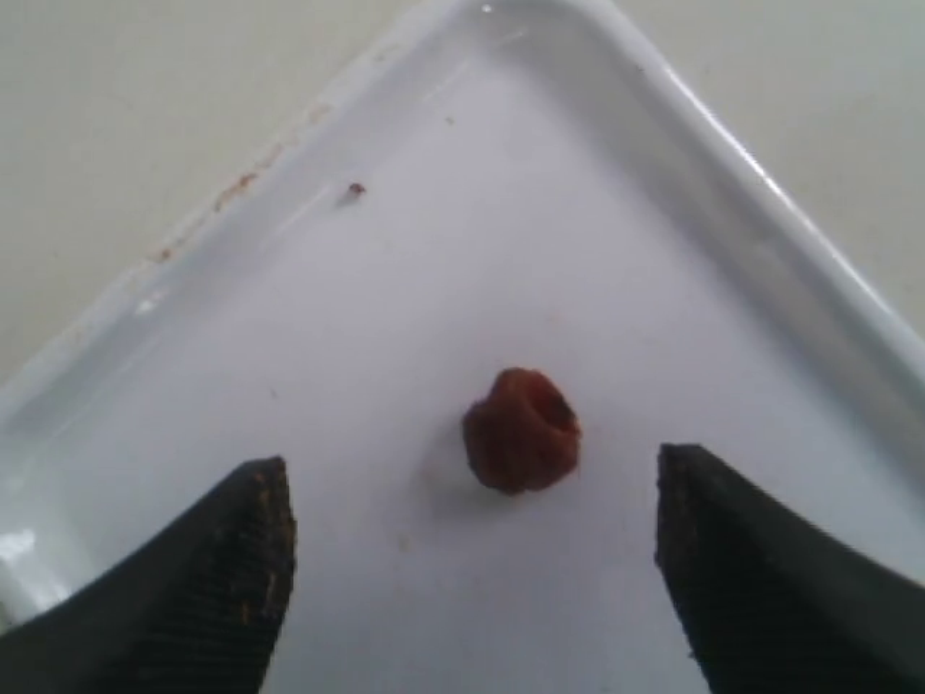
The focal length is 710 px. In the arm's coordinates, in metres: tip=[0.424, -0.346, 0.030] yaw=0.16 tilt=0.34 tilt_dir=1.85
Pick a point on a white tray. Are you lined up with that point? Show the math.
White tray: pixel (560, 217)
Spot straight below the gripper: (474, 461)
Offset right in the image ≈ 0.020 m
Offset up in the image ≈ 0.054 m
Image right, in the arm's axes = (cos(yaw), sin(yaw)) = (cos(0.16), sin(0.16)) = (0.987, 0.159)
Image up, in the arm's axes = (-sin(yaw), cos(yaw)) = (-0.159, 0.987)
Move = offset right × image right + offset up × image up = 0.020 × (0.987, 0.159) + 0.054 × (-0.159, 0.987) = (0.011, 0.056) m
Target = tip + move = (0.424, -0.346) + (0.011, 0.056) = (0.435, -0.290) m
Length of the move = √(0.011² + 0.056²) = 0.057 m
Lined up (within 0.02 m)? 0.057 ≥ 0.02, so no
